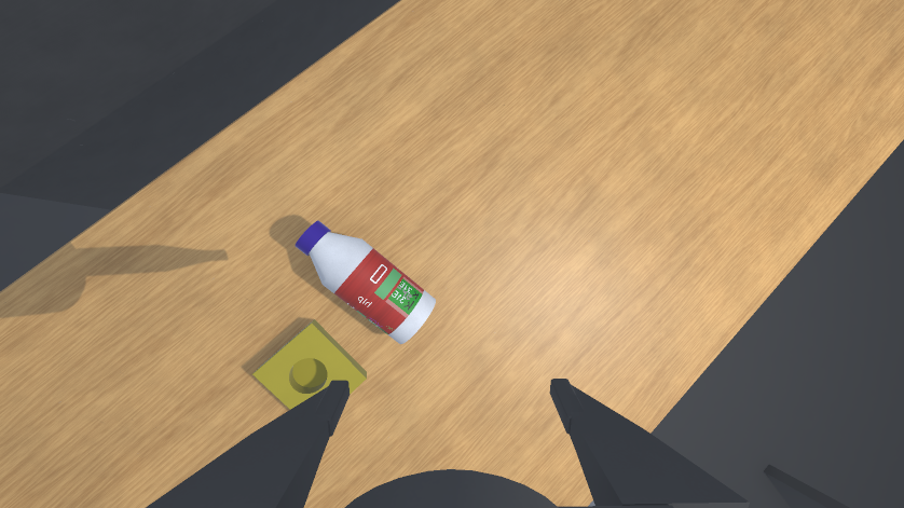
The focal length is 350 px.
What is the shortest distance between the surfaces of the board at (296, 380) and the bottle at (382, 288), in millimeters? 35 mm
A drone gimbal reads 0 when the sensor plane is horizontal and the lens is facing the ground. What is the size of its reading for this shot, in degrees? 13°
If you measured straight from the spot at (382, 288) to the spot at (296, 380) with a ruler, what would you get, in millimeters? 129 mm
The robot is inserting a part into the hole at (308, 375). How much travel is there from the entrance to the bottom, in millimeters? 15 mm
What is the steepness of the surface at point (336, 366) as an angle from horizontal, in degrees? 0°
